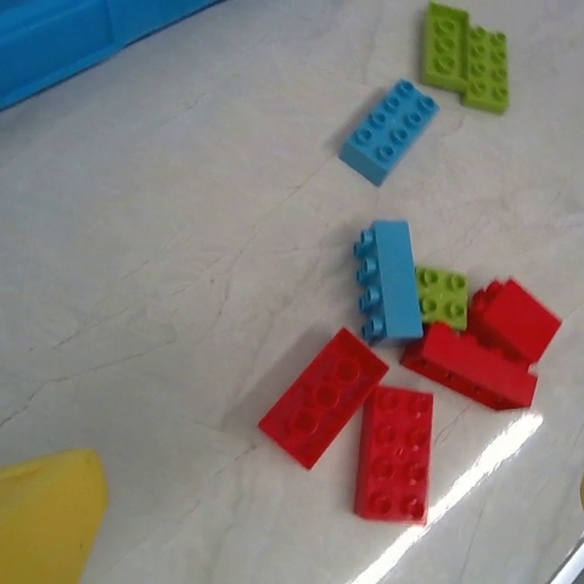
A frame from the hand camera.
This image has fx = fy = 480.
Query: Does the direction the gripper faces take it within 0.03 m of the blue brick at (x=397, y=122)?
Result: No.
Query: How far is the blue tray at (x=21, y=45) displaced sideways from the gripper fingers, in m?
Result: left 0.147
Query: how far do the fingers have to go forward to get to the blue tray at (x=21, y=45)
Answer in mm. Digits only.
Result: 178
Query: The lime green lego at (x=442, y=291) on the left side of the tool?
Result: No.
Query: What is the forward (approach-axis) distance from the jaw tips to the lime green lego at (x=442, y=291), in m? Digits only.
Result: 0.169
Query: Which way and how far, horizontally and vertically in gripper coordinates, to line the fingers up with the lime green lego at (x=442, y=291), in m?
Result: right 0.056, down 0.042
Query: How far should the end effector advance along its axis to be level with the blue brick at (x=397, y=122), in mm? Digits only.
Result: 239
